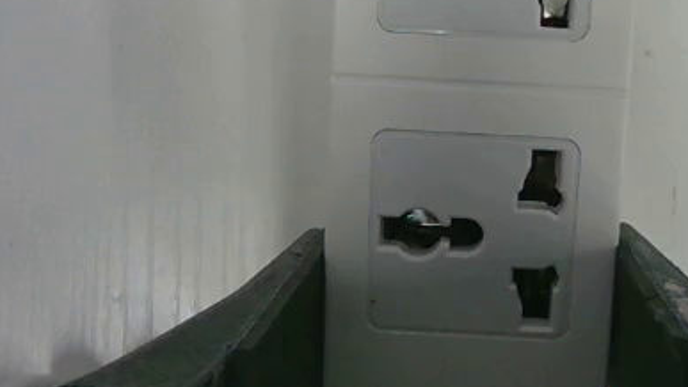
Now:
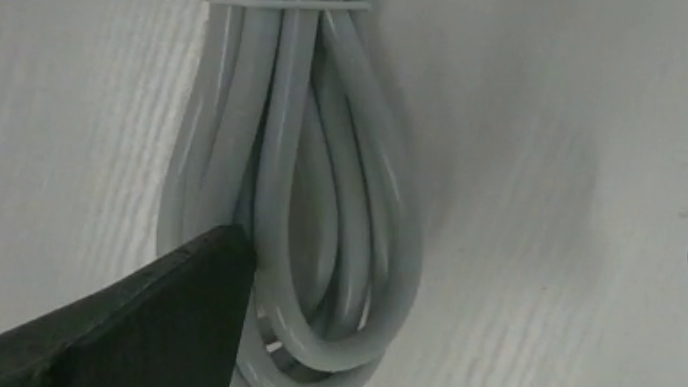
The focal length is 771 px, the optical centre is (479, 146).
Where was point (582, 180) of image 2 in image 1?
out of view
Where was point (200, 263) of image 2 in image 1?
on the gripper
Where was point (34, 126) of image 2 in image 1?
out of view
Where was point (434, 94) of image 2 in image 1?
out of view
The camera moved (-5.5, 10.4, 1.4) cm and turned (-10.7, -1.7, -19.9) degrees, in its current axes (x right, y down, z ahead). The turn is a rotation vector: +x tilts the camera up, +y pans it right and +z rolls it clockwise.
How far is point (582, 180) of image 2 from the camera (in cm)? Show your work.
In image 1: out of view, so can't triangulate
Depth ≈ 19.4 cm
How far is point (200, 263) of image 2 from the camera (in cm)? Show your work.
In image 1: it moves with the camera, so can't triangulate
Depth ≈ 12.3 cm
